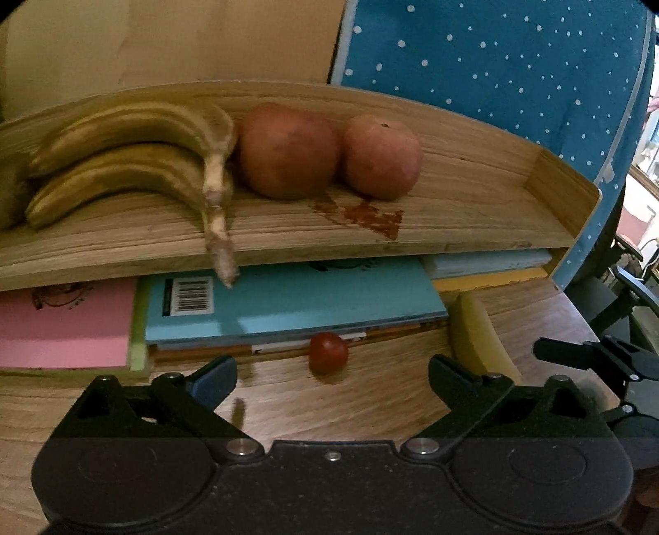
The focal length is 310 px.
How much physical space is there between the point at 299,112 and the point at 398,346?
172 millimetres

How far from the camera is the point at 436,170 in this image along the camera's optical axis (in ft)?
0.920

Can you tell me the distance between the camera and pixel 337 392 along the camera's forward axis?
0.183m

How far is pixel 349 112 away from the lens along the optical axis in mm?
214

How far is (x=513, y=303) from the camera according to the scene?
10.95 inches

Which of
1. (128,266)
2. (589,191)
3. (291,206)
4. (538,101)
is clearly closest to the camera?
(128,266)

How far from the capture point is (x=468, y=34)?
19.8 cm

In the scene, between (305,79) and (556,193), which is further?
(556,193)

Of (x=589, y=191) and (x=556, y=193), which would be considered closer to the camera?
(x=589, y=191)

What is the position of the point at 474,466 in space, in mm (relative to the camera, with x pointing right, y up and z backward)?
(29, -37, -49)

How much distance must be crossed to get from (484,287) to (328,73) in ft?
0.814

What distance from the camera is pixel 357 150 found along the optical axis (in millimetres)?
190

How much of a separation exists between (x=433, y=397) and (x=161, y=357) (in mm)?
179

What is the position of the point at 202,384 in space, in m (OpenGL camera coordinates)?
(-0.047, -0.036, -0.100)

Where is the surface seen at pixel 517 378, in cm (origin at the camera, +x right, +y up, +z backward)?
(12.7, -6.5, -17.8)

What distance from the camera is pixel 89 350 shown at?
0.143 m

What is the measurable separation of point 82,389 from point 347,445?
0.180 m

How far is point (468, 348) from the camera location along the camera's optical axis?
20.1 cm

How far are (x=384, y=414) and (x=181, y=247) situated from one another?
15.3cm

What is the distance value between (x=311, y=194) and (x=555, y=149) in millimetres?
374

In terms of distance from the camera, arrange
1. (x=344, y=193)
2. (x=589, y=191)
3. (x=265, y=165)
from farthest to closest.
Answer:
(x=589, y=191) > (x=344, y=193) > (x=265, y=165)

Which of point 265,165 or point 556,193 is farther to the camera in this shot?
point 556,193

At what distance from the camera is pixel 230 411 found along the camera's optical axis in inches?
6.29
